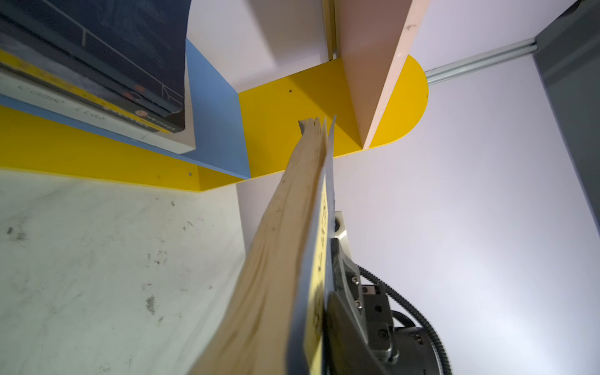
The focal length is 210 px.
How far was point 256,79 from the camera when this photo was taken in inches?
20.75

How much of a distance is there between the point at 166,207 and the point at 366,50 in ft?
1.38

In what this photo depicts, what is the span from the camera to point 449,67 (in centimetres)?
63.1

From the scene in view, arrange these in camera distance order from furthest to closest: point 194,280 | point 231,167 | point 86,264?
point 194,280
point 231,167
point 86,264

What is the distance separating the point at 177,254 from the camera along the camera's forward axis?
418 millimetres

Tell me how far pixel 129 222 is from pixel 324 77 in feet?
1.48

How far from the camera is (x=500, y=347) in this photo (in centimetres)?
56.8

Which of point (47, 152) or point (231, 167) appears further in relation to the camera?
point (231, 167)

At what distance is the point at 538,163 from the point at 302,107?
67.2cm

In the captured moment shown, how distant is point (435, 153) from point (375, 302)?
23.46 inches

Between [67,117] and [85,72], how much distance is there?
0.07m

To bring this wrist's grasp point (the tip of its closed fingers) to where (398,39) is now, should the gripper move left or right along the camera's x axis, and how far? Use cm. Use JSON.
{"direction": "right", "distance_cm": 7.7}

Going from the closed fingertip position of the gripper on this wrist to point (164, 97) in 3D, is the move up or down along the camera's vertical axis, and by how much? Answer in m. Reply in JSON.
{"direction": "up", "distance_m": 0.112}

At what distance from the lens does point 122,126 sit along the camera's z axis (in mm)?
189

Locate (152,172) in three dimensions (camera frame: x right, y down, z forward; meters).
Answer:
(-0.263, -0.022, 0.389)

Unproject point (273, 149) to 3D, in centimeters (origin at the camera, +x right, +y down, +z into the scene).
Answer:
(-4.7, -7.5, 47.7)

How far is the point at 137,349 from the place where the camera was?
0.31m

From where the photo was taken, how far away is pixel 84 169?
0.28 metres

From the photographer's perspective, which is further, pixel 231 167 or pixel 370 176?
pixel 370 176

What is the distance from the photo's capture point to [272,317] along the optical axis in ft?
0.18

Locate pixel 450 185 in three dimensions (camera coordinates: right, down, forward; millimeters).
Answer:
(462, 3, 627)

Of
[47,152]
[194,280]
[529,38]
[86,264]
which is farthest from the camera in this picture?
[529,38]

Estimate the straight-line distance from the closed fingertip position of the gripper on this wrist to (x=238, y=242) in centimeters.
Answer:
59.7

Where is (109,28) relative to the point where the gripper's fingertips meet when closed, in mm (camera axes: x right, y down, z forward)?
(-104, -133, 25)

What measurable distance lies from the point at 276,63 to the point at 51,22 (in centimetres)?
44.0

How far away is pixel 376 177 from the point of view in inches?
26.66

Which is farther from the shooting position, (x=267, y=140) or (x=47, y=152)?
(x=267, y=140)
